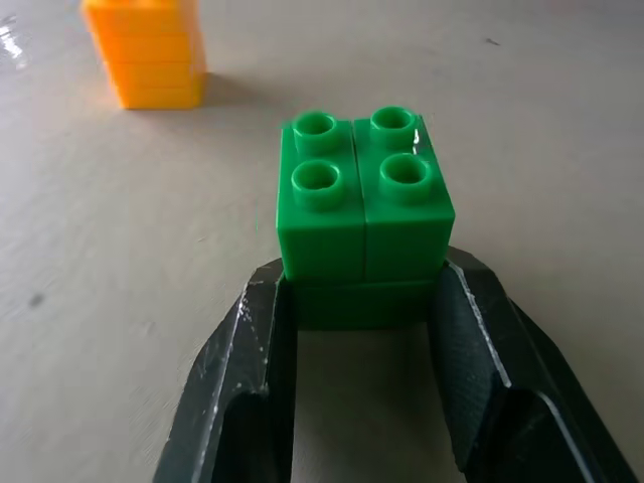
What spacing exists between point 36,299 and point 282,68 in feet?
0.46

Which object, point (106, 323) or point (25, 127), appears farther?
point (25, 127)

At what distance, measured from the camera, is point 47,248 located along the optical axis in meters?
0.12

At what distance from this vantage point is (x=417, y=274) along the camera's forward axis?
0.271 ft

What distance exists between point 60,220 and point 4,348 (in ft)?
0.14

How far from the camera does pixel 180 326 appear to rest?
0.317ft

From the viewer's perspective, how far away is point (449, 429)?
7.3 centimetres

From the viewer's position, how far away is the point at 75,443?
0.263ft

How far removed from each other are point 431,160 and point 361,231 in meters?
0.02

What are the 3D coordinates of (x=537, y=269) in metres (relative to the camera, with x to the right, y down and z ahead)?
(0.058, 0.007, 0.105)

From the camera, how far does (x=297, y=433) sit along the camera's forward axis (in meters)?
0.08

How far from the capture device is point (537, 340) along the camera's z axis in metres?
0.06

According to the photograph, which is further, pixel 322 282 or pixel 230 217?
pixel 230 217

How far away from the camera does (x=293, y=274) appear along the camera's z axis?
0.08 meters

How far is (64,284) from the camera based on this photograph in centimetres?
10.7

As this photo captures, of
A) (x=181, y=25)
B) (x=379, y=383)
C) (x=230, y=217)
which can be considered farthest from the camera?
(x=181, y=25)

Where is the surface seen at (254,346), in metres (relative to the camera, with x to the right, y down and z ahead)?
(-0.011, 0.017, 0.065)

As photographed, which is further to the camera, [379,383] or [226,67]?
[226,67]

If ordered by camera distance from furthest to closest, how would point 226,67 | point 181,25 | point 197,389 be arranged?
point 226,67 > point 181,25 > point 197,389

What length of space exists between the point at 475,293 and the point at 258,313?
0.04 metres

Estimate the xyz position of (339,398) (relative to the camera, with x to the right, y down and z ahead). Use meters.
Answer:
(0.004, 0.033, 0.083)

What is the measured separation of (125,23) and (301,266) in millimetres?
126

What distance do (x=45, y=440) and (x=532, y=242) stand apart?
0.13 meters
